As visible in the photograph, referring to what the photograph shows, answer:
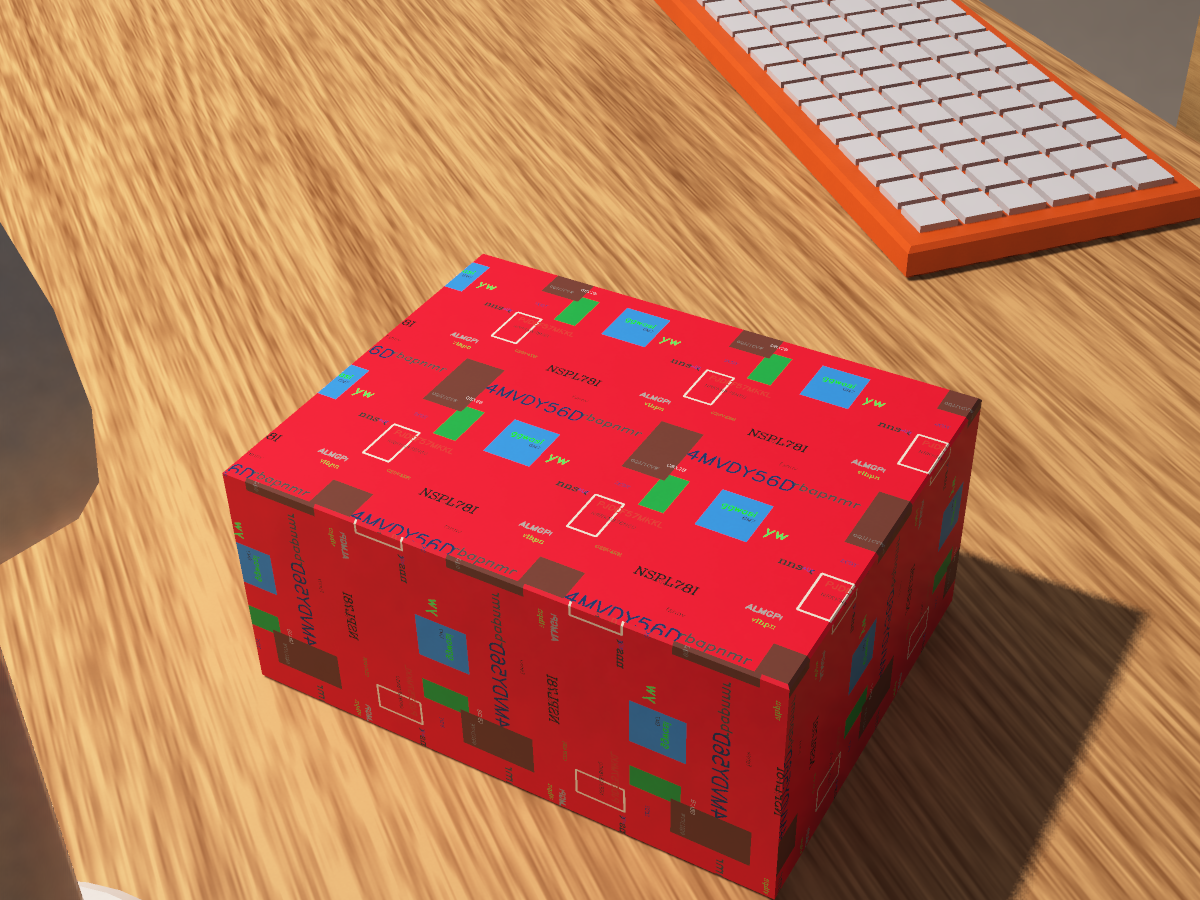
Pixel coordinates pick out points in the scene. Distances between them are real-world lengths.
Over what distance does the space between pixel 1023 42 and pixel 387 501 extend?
50.6 cm

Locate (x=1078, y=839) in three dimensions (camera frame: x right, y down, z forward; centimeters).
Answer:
(12.2, 9.9, 42.9)

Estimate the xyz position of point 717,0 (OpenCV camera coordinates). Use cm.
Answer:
(5.7, -21.7, 81.3)

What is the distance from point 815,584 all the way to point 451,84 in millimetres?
452

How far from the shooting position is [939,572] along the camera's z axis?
47.1 centimetres

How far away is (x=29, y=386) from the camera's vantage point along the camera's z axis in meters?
0.243

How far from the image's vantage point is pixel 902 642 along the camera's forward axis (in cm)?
45.6

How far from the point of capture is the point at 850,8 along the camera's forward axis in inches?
31.52

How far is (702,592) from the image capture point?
15.53 inches

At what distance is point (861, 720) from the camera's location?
17.35 inches

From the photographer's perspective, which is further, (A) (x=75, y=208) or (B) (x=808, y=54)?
(B) (x=808, y=54)

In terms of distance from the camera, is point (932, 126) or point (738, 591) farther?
point (932, 126)

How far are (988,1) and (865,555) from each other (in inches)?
94.02

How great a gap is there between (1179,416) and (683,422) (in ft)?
0.697

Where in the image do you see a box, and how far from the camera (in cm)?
[611, 555], 40.5 cm

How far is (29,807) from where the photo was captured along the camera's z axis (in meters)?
0.297

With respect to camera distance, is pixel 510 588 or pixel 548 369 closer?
pixel 510 588

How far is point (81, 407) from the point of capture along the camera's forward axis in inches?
9.85
